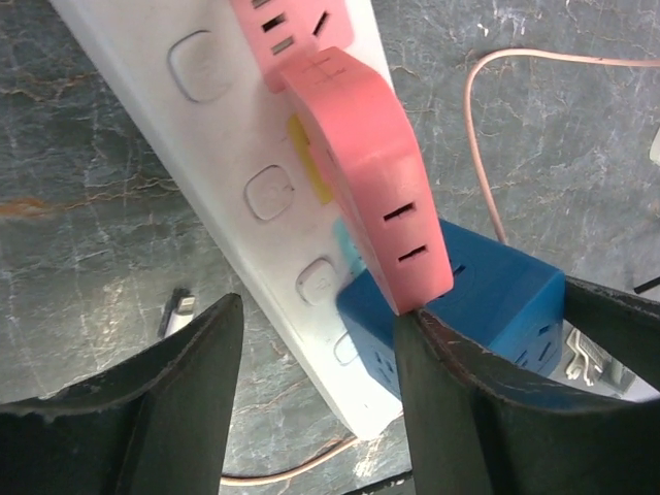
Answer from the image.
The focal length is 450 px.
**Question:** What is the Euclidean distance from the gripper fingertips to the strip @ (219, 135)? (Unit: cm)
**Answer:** 6.2 cm.

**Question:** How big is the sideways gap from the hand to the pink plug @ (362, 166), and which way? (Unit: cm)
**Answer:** 1.0 cm right.

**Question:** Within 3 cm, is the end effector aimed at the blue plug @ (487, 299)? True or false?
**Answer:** False.

